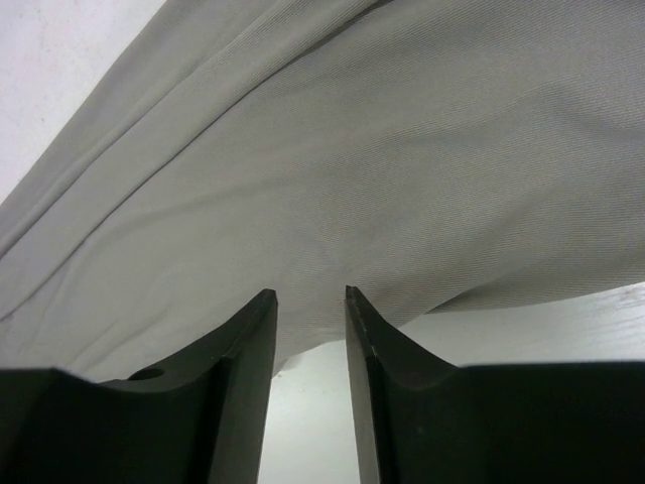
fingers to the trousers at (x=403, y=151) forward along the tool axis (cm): 8.4
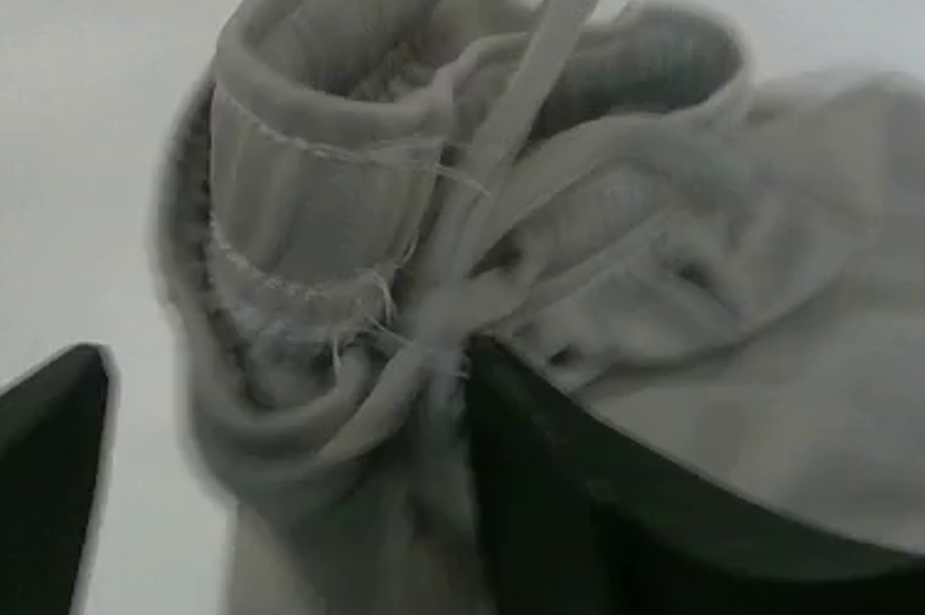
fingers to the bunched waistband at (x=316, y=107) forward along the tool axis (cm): 2.0
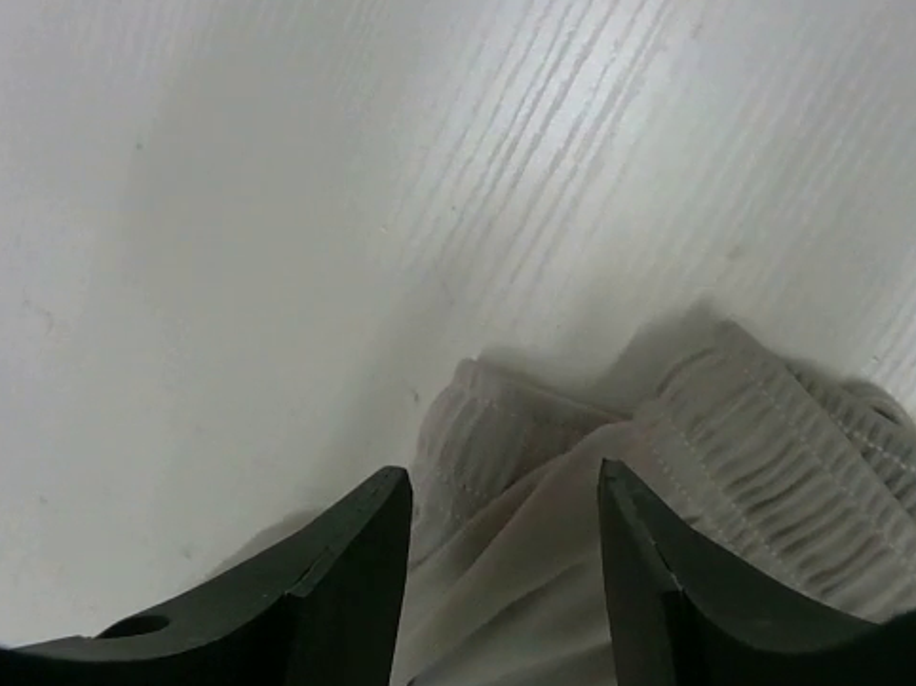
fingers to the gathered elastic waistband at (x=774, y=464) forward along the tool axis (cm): 1.2
